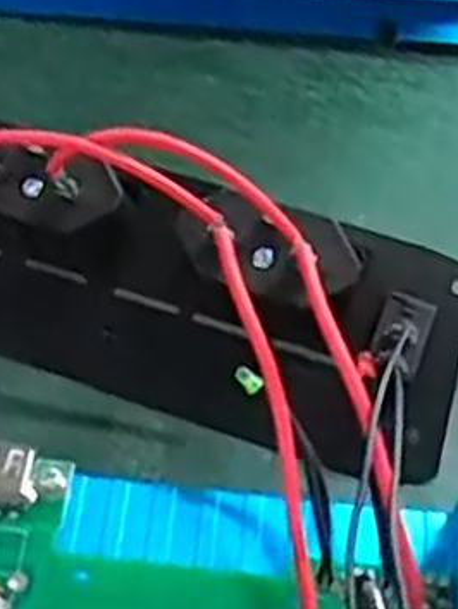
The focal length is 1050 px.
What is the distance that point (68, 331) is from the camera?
0.866 ft

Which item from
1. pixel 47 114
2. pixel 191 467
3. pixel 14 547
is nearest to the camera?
pixel 14 547

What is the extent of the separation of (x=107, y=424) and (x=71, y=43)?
0.12 meters

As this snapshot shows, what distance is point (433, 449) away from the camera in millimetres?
248

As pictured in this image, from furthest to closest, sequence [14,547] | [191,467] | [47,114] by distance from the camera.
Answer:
[47,114] > [191,467] > [14,547]

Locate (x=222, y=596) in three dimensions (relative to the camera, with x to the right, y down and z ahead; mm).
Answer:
(-1, 59, 220)

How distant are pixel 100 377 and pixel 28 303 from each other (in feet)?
0.09

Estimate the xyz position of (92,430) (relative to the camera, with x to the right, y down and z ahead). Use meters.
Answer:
(-0.033, 0.030, 0.254)

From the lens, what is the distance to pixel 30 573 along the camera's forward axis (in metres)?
0.22

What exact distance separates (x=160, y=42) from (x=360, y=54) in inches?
2.36

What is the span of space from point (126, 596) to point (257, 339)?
0.06 meters

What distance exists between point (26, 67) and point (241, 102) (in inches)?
2.55

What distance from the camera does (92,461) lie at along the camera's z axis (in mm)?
252

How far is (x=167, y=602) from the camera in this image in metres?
0.22

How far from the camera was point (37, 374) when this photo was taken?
0.853 ft

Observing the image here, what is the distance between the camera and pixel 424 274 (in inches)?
10.05

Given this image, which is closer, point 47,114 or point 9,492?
point 9,492

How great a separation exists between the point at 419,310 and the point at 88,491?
0.278ft

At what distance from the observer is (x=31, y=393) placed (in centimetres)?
25.8

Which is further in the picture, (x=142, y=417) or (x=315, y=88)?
(x=315, y=88)

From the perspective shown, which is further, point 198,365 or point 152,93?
point 152,93

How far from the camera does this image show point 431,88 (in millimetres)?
302

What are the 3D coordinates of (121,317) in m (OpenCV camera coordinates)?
(-0.027, 0.003, 0.262)
